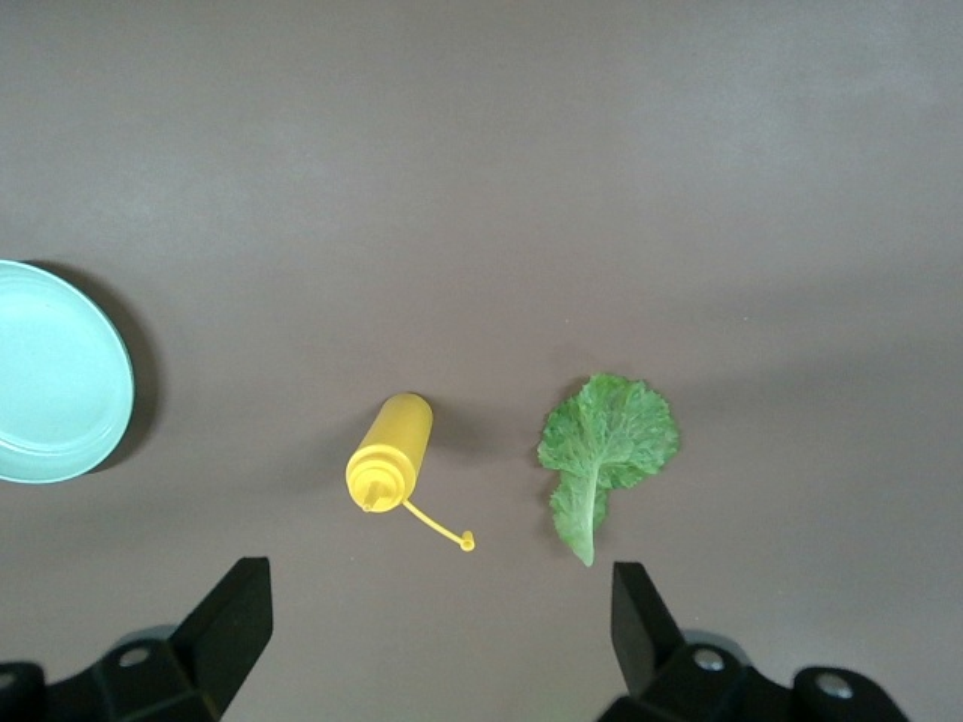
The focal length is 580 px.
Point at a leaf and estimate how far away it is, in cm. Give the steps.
Location: (610, 436)
Edges: (553, 511), (647, 388)
Apparent size = sqrt((647 - 553)^2 + (511 - 388)^2) = 155 px
Physical size: about 14.0 cm
Depth = focal length * physical size / apparent size = 580 * 14.0 / 155 = 52.4 cm
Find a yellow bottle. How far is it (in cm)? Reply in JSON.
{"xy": [382, 470], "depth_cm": 38.1}
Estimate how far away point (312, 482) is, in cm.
54.2
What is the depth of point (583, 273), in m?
0.495
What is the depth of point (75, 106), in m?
0.465
